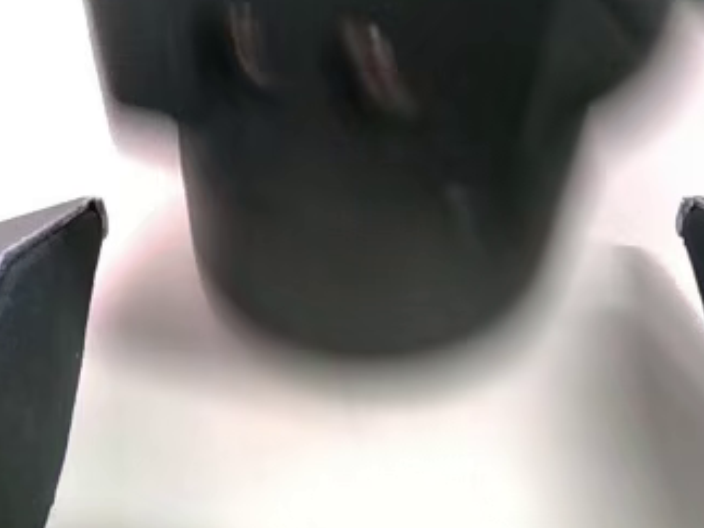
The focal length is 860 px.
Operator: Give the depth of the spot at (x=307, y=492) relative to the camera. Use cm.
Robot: Maybe 9.4 centimeters.
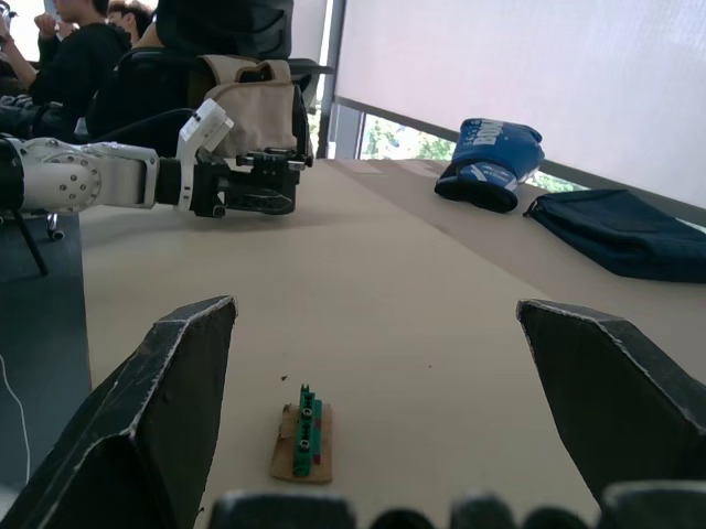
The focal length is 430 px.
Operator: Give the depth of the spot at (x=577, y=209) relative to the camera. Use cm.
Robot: Maybe 66.1 centimeters.
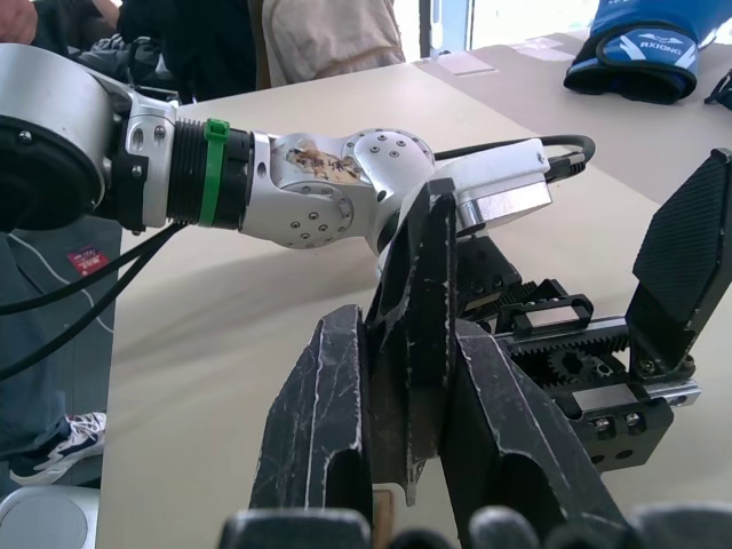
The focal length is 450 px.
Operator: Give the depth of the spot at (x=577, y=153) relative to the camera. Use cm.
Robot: Maybe 18.3 centimeters.
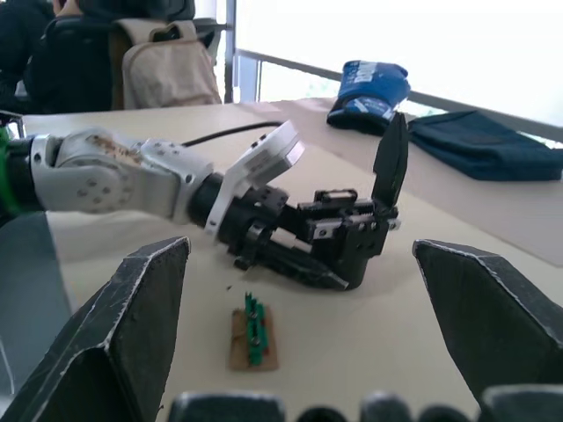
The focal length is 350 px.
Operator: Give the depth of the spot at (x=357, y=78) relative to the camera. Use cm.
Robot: Maybe 77.5 centimeters.
